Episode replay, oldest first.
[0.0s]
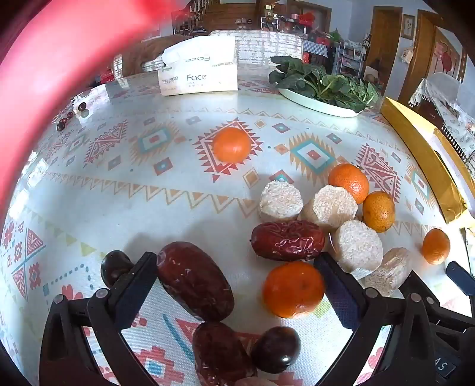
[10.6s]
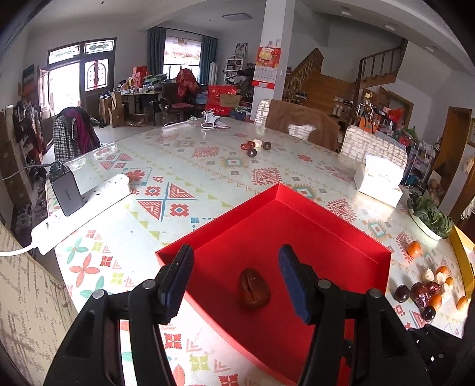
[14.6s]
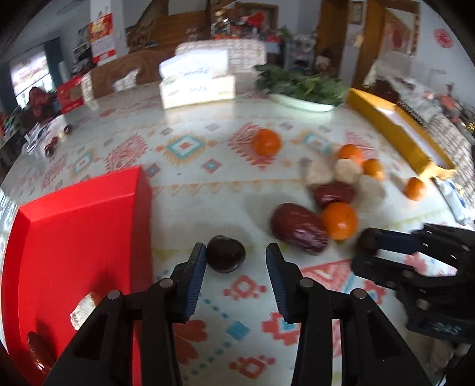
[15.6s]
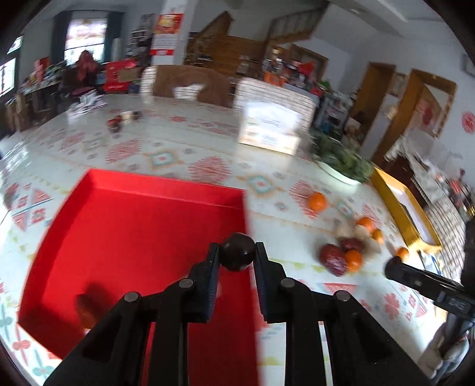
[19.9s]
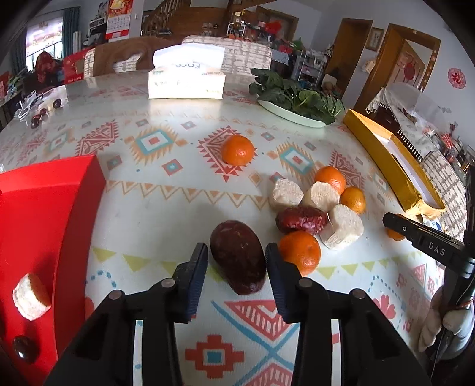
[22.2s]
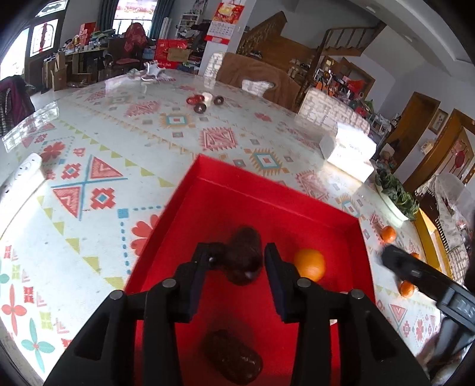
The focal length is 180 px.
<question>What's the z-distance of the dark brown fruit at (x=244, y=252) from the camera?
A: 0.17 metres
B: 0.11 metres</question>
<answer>B</answer>
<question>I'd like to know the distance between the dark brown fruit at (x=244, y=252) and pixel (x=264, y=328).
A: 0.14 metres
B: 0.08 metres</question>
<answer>B</answer>
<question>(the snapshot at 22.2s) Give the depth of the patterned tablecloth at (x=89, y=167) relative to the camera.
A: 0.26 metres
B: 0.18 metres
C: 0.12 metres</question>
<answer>B</answer>
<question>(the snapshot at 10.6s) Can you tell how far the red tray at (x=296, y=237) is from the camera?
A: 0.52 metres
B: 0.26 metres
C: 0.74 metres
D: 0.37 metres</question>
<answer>B</answer>
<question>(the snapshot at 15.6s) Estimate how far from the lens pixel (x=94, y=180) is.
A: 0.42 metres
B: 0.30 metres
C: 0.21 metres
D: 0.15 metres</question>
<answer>C</answer>
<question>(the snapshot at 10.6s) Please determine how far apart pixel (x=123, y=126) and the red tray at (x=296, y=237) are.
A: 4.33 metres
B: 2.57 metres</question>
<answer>A</answer>
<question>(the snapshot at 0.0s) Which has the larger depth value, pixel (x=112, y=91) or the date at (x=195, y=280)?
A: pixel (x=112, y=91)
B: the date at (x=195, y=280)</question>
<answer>A</answer>
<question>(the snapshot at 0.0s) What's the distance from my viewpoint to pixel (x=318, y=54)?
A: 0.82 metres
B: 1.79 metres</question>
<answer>B</answer>
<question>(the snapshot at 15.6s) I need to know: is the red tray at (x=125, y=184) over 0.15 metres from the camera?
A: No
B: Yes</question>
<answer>B</answer>
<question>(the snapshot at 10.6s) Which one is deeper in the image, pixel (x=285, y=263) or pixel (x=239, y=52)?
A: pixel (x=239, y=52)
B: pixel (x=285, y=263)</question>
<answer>A</answer>
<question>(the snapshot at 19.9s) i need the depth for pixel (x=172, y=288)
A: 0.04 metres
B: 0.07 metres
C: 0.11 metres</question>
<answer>B</answer>
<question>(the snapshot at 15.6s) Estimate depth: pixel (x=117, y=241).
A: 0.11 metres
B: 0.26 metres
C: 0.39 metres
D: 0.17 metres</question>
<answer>D</answer>
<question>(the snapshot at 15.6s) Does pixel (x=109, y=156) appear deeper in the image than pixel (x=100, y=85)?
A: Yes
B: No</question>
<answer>B</answer>
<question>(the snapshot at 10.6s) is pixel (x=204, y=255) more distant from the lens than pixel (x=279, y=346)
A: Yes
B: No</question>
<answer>A</answer>
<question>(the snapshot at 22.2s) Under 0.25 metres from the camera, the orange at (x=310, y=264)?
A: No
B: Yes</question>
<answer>B</answer>
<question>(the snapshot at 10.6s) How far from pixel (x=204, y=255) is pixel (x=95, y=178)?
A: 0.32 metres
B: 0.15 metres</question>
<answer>A</answer>
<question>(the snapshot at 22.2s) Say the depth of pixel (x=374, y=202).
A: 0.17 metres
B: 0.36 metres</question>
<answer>B</answer>
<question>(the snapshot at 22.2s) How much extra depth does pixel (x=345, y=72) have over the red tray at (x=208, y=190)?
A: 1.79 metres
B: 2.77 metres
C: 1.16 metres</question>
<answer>B</answer>
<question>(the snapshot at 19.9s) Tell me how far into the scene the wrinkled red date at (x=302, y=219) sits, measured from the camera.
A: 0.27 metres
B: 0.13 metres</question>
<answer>B</answer>
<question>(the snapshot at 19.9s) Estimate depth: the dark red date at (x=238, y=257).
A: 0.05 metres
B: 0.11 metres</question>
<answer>B</answer>
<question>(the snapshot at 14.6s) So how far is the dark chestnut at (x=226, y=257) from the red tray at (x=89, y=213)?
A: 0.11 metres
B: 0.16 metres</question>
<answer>B</answer>
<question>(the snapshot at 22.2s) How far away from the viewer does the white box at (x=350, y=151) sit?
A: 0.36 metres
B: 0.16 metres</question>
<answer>A</answer>
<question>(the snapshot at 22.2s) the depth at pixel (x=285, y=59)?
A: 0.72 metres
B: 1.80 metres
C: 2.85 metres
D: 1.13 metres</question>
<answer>C</answer>
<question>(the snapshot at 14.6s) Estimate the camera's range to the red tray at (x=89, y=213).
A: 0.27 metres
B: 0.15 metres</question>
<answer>B</answer>
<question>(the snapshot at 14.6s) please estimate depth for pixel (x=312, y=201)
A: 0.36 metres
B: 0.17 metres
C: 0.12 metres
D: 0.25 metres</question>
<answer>B</answer>
